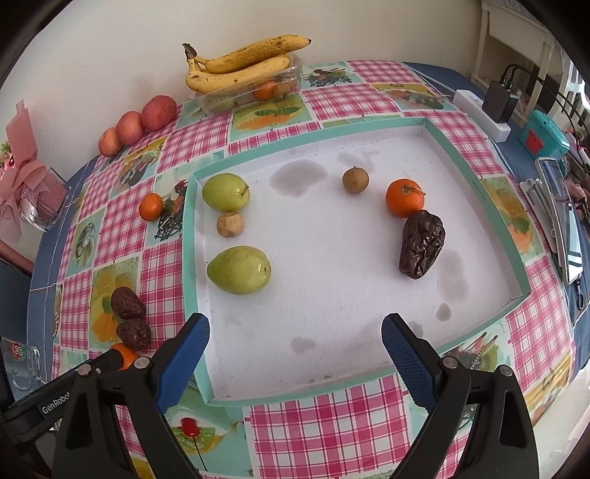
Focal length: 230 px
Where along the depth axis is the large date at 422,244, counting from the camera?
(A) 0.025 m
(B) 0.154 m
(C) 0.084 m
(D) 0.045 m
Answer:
B
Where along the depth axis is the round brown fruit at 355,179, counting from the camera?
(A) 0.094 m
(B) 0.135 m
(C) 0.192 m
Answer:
C
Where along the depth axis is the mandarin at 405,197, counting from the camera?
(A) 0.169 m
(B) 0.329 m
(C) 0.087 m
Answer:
A
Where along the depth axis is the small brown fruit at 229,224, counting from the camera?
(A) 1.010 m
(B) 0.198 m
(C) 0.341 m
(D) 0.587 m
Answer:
B
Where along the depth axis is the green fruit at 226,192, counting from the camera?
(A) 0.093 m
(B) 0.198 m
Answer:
B
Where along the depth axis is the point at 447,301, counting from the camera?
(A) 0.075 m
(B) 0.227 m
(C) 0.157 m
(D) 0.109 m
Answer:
C
